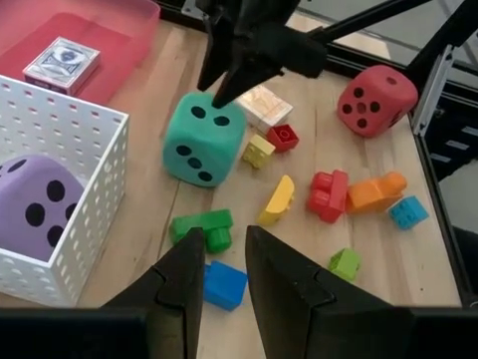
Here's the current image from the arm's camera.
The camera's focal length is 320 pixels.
width of the teal die near 205,133 (centimeters) = 8
d(the teal die near 205,133, the purple die near 10,212) (centimeters) = 20
